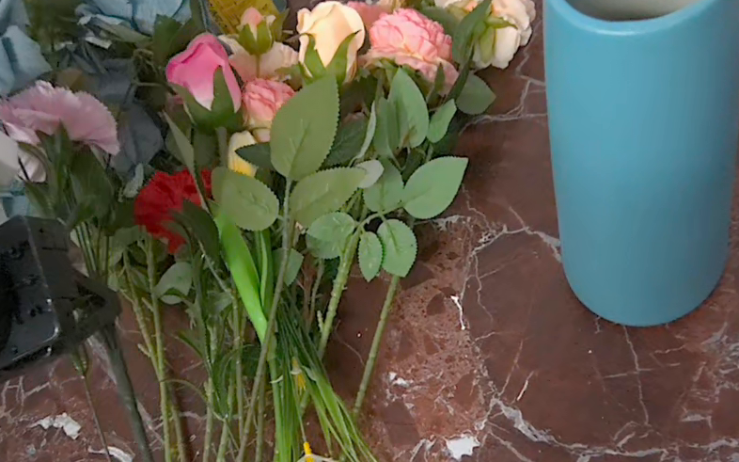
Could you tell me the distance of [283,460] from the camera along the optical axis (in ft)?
1.332

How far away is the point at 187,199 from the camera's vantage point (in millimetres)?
484

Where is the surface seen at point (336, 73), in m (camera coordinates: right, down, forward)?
(-0.022, -0.100, 0.474)

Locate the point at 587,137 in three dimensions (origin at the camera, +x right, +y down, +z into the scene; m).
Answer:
(0.095, -0.036, 0.276)

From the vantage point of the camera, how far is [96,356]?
559 mm

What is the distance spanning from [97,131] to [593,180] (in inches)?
13.25

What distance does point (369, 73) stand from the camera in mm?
493

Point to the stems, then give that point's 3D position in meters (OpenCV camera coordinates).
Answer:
[217, 441], at (-0.112, 0.148, 0.468)

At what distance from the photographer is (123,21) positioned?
0.483 meters

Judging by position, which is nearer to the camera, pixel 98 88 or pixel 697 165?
pixel 697 165

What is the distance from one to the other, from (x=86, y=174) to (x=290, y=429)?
0.729ft

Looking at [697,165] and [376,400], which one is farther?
[376,400]

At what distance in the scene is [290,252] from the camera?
44.5 cm

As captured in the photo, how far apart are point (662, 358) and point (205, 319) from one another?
0.316 m

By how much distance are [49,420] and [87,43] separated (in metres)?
0.285

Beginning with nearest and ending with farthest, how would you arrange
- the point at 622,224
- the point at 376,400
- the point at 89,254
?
the point at 622,224 < the point at 376,400 < the point at 89,254

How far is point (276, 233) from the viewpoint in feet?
1.539

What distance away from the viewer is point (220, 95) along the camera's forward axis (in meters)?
0.479
